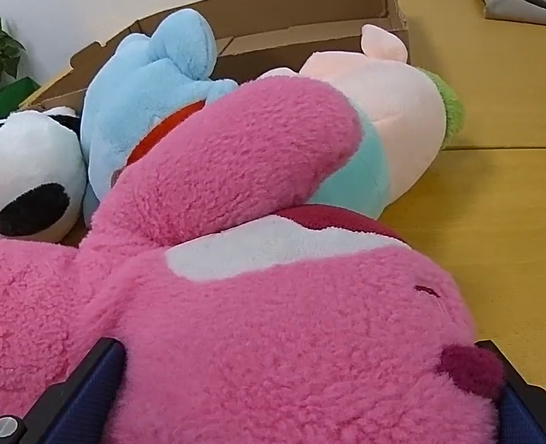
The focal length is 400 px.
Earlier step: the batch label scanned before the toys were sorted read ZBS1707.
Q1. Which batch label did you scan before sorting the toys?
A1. ZBS1707

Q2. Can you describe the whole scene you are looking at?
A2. A fuzzy pink plush toy fills the foreground, between the dark tips of the gripper. Behind it are more soft toys, including a light blue one, a pale peach one and a black and white one. They are on a yellowish wooden table with a brown cardboard box at the back.

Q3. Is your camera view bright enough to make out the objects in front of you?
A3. Yes, the scene is evenly lit and the objects are easy to make out.

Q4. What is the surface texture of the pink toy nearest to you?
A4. Soft and fuzzy

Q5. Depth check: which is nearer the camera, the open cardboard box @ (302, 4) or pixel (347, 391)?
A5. pixel (347, 391)

